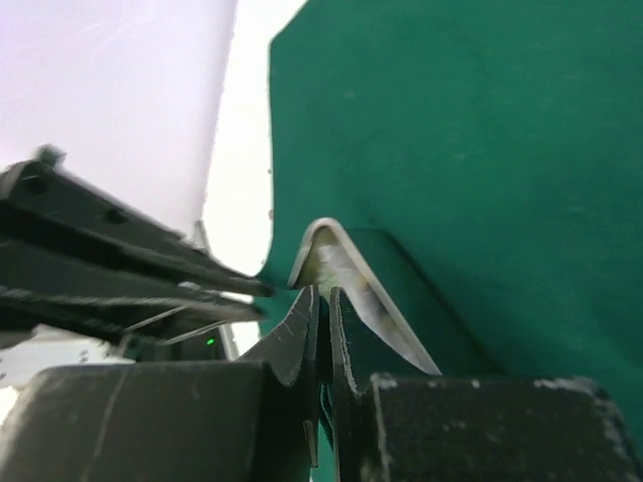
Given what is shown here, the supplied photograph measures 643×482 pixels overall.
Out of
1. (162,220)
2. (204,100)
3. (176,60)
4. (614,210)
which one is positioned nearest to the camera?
(614,210)

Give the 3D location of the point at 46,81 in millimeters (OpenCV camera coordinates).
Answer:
(-417, -244, 575)

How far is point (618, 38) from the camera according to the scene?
0.490 feet

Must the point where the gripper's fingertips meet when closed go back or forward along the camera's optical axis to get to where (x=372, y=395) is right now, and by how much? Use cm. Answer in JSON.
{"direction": "back", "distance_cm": 11.5}

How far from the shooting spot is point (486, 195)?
20.3 cm

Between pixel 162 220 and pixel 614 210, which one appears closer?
pixel 614 210

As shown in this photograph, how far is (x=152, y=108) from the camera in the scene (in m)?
0.653

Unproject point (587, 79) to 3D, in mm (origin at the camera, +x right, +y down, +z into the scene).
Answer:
(105, -68, 159)

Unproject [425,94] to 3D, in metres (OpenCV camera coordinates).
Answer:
(0.059, -0.093, 0.241)

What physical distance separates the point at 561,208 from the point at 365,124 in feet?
0.545

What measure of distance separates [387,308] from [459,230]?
0.060 metres

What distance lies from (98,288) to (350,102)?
0.746ft

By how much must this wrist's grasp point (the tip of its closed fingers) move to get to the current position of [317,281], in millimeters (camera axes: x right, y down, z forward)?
(-7, 7, 133)

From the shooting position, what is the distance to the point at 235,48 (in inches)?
23.33

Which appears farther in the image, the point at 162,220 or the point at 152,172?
the point at 162,220

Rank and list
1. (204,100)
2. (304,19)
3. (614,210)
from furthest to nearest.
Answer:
(204,100), (304,19), (614,210)

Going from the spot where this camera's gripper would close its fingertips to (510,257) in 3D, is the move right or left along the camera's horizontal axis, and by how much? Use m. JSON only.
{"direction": "right", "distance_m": 0.090}

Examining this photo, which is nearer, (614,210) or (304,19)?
(614,210)

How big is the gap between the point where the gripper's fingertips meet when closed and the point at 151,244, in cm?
9.0

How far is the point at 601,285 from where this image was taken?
0.156 meters

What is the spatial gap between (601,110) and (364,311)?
14.4 centimetres

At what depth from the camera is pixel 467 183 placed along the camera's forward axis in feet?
0.701

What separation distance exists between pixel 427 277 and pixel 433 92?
111 millimetres

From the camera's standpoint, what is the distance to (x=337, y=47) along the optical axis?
0.330 m

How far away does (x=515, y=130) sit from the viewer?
188mm

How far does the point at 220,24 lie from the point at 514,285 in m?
0.609

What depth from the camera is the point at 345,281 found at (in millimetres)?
243
